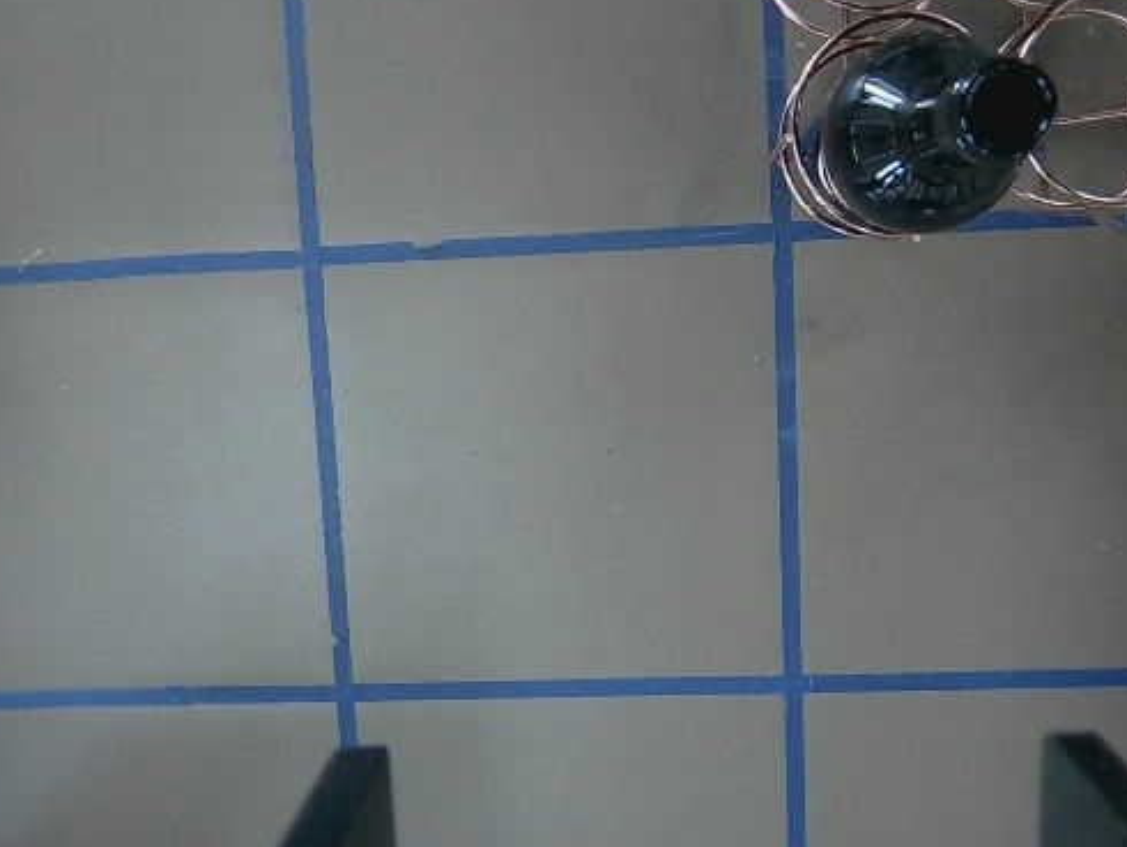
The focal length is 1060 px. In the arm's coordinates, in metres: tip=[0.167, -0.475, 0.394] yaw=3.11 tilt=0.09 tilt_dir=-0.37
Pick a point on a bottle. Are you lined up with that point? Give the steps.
Bottle: at (925, 134)
Going straight down, the gripper lands at: (718, 432)
Offset right in the image ≈ 0.070 m
Offset up in the image ≈ 0.122 m
Image right, in the arm's axes = (cos(yaw), sin(yaw)) = (cos(3.11), sin(3.11)) = (-1.000, 0.032)
Image up, in the arm's axes = (-sin(yaw), cos(yaw)) = (-0.032, -1.000)
Move = offset right × image right + offset up × image up = 0.070 × (-1.000, 0.032) + 0.122 × (-0.032, -1.000) = (-0.074, -0.120) m
Target = tip + move = (0.167, -0.475) + (-0.074, -0.120) = (0.093, -0.595) m
Distance to move = √((-0.074)² + (-0.120)²) = 0.141 m
Lined up (within 0.02 m)? 0.141 ≥ 0.02, so no
